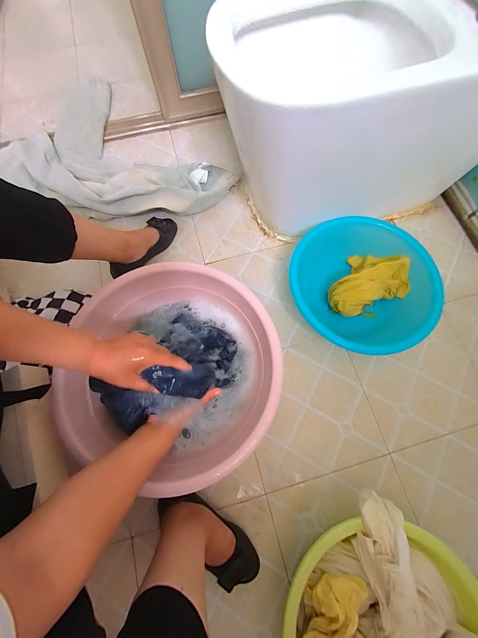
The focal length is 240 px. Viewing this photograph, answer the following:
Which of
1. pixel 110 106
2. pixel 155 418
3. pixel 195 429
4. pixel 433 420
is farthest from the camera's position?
pixel 110 106

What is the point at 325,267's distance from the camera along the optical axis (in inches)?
27.21

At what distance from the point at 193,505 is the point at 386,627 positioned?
1.176ft

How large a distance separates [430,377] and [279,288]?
0.448 metres

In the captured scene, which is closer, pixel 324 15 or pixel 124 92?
pixel 324 15

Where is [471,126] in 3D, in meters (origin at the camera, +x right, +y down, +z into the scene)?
(0.423, -0.351, 0.438)

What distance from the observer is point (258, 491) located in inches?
21.38

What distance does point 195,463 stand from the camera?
0.435m

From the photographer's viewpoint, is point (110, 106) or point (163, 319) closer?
point (163, 319)

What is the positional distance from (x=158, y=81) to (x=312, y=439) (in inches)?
45.79

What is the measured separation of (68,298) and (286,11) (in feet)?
2.499

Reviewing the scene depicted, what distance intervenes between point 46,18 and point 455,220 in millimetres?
1846

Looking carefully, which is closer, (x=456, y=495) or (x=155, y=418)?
(x=155, y=418)

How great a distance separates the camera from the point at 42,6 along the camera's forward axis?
105.5 cm

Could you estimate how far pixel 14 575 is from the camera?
8.17 inches

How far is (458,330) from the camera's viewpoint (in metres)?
0.655

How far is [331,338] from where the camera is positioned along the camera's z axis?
53.9 cm

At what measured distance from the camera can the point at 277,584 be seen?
0.506 m

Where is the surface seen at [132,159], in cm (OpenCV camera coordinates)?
(-37.0, -55.6, 83.9)

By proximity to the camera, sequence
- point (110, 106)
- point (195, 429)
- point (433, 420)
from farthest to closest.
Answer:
point (110, 106), point (433, 420), point (195, 429)

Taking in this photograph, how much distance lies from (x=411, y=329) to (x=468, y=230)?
0.464 m

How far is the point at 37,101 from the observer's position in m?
0.913

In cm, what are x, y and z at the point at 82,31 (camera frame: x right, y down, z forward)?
(-65.0, -119.5, 100.2)
